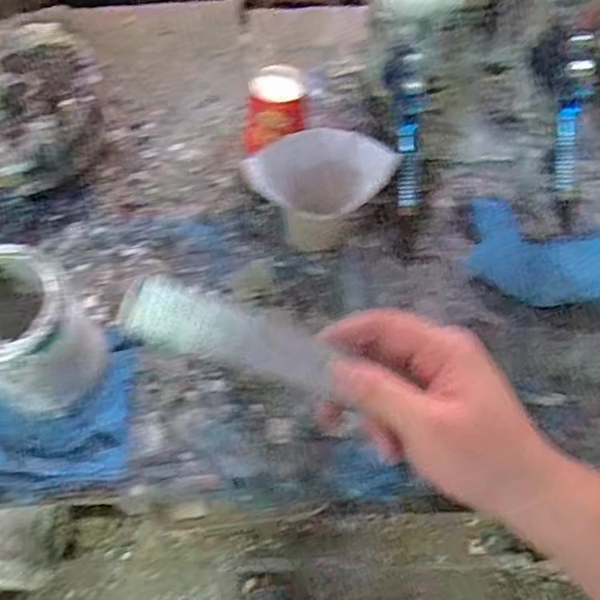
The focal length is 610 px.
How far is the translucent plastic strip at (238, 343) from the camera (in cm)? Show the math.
Edges: (122, 300), (327, 368)
Real size ~ 12.2 cm
Size in the image = sqrt((327 - 122)**2 + (368 - 300)**2) = 216 px
Depth = focal length * real size / size in the image = 610 * 12.2 / 216 = 34.5 cm
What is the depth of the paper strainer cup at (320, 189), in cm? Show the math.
Edges: (285, 234), (400, 155)
Real size ~ 14.5 cm
Size in the image = sqrt((400 - 285)**2 + (234 - 155)**2) = 140 px
Depth = focal length * real size / size in the image = 610 * 14.5 / 140 = 63.2 cm
